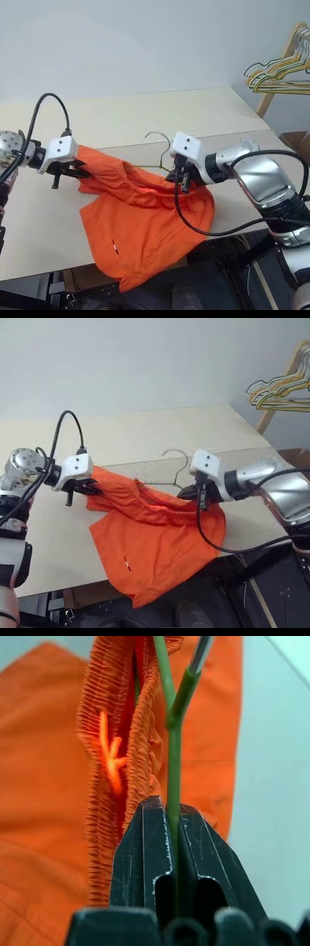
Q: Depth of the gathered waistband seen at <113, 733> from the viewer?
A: 15.4 centimetres
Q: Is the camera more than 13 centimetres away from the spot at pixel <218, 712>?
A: yes
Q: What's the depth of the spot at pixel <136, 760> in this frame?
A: 12.7 centimetres
